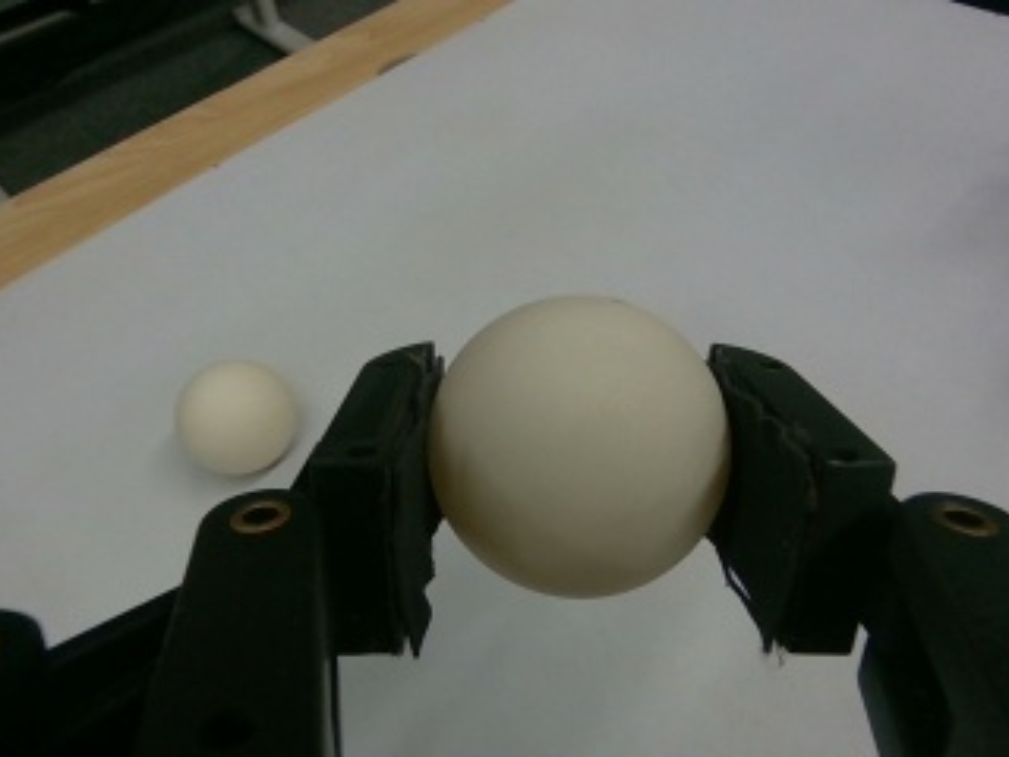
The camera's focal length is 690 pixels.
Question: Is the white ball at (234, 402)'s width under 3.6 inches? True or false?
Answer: True

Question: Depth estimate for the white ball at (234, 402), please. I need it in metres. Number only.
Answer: 0.224

